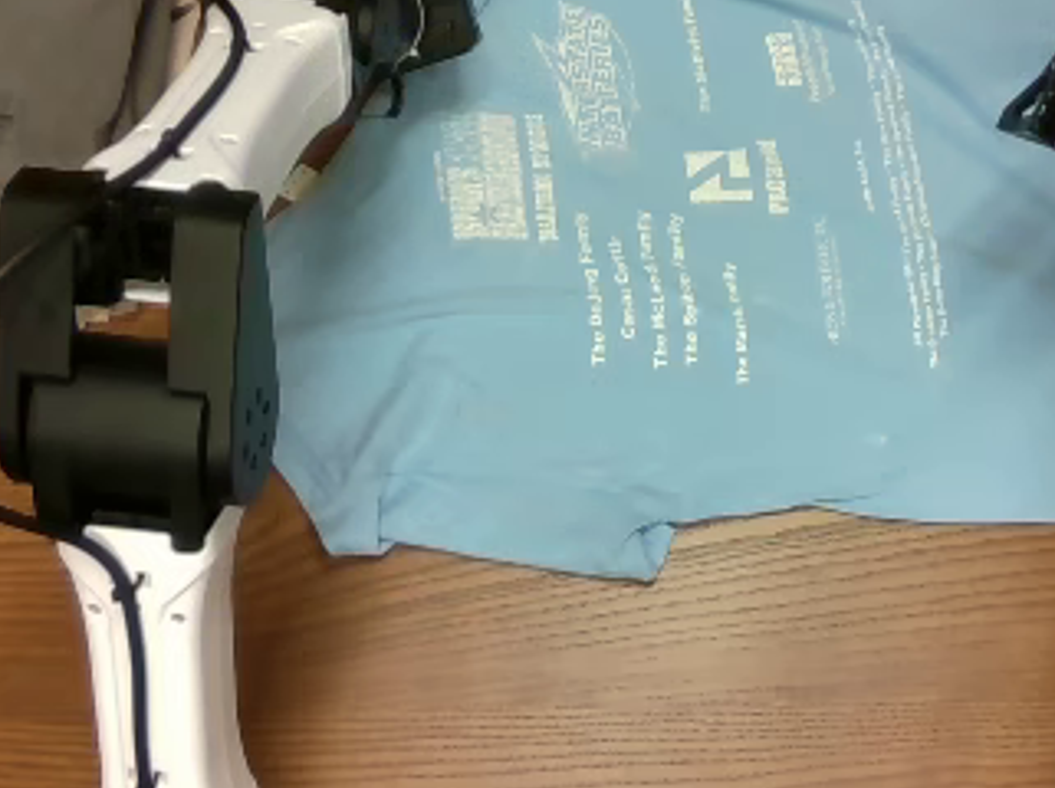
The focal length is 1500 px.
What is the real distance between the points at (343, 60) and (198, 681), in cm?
28.6
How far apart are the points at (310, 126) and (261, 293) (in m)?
0.142
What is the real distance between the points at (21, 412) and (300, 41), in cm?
21.1
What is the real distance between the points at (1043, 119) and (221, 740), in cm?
50.5
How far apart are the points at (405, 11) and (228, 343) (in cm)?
35.1
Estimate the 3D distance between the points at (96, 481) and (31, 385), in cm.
4.3
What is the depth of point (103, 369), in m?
0.563
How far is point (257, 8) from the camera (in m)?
0.692
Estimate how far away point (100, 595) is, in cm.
59.4
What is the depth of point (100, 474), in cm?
56.4
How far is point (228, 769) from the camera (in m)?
0.675
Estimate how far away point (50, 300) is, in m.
0.549
